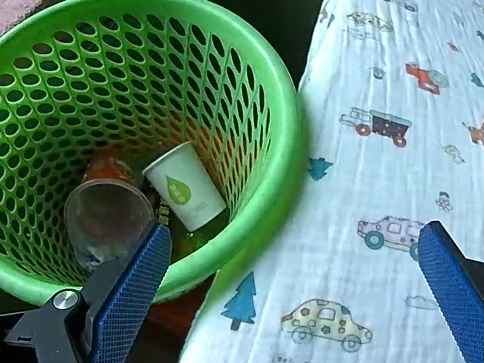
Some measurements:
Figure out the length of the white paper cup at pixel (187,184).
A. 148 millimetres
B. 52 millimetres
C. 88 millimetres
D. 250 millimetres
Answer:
C
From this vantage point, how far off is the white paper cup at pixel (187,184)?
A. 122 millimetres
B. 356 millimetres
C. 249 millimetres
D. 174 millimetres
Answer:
B
